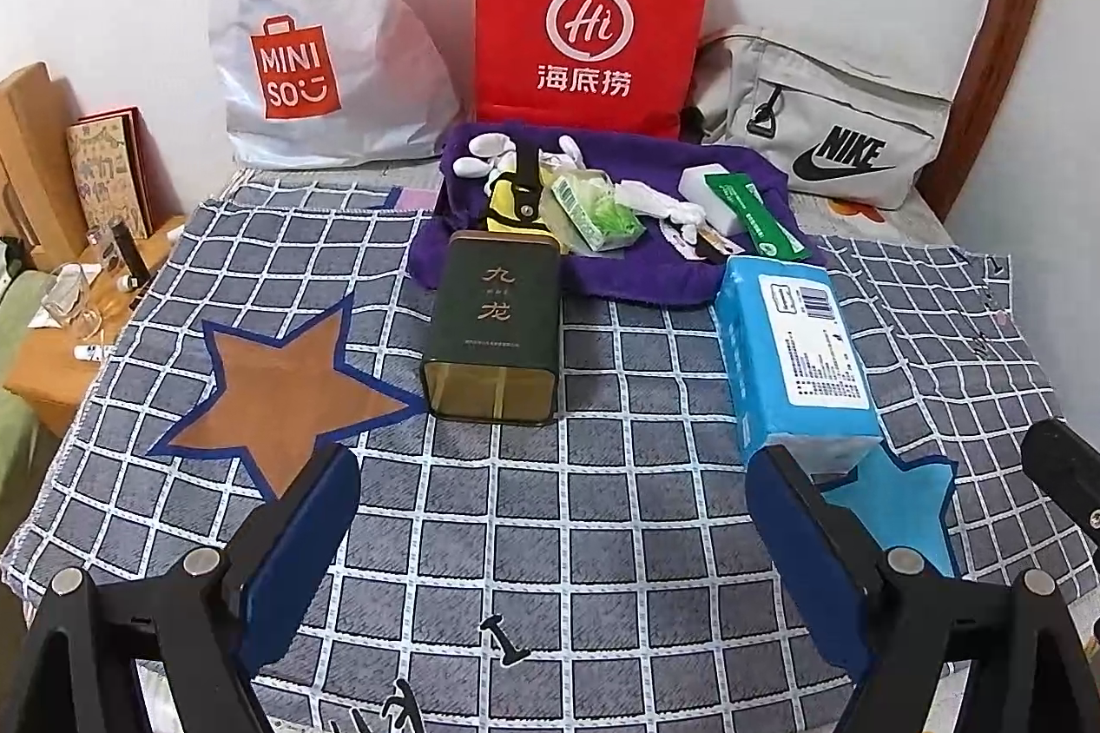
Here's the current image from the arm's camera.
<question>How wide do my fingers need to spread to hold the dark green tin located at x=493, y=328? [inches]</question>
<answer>3.0 inches.</answer>
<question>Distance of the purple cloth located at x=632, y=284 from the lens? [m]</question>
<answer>0.406 meters.</answer>
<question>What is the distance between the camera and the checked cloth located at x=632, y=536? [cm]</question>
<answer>29.3 centimeters.</answer>
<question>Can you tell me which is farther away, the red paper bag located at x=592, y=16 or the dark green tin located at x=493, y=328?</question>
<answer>The red paper bag.</answer>
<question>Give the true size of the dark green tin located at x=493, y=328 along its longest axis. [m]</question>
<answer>0.131 meters.</answer>
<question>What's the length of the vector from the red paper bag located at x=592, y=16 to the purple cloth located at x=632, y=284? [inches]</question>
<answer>10.8 inches.</answer>
